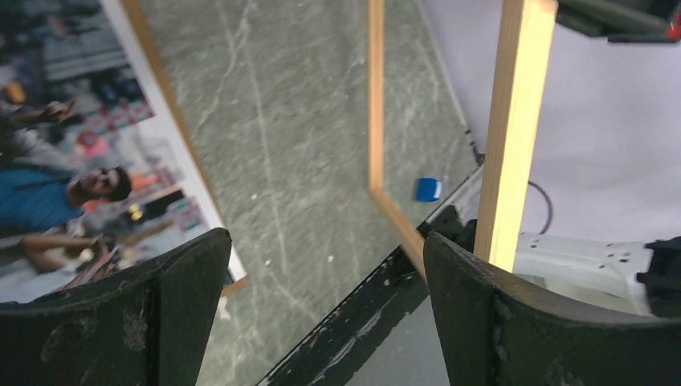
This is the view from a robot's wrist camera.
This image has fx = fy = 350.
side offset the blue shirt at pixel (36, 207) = Left 0.30 m
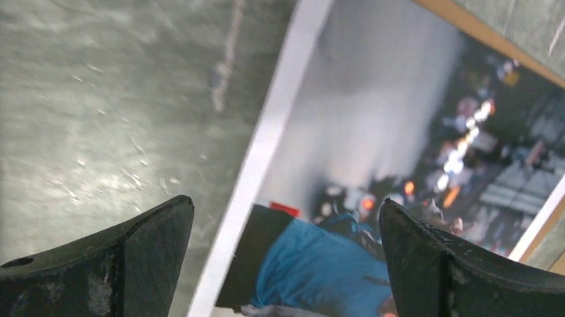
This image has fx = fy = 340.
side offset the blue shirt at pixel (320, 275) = Right 0.02 m
